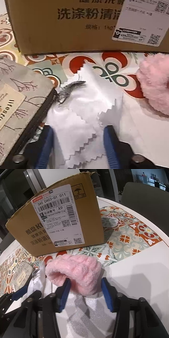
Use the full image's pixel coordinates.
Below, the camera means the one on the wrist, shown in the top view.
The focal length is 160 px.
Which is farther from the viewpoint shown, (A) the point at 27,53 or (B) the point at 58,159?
(A) the point at 27,53

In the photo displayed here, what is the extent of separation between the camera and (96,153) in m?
0.116

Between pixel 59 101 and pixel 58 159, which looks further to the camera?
pixel 59 101

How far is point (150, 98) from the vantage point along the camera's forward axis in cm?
13.2

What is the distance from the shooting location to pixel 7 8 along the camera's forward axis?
135mm

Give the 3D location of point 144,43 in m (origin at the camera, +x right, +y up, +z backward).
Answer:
(0.081, 0.056, -0.193)

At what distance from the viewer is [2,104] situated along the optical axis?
0.398 ft

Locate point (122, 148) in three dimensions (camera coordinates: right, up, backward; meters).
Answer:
(0.024, -0.040, -0.090)

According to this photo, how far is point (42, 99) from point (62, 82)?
3.8 centimetres

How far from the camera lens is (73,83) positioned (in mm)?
146

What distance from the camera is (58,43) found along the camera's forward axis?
0.179m

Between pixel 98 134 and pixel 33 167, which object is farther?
pixel 98 134

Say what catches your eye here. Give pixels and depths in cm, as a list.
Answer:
- white zigzag-edged cloth (80,120): 12.6 cm
- grey zip pouch (1,110): 11.8 cm

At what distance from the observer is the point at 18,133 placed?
0.372 feet

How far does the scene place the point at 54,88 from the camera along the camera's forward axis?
14.3 cm

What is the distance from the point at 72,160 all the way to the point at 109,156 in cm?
2.8

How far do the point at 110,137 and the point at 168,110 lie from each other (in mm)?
71

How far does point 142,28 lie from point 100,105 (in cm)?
11.2
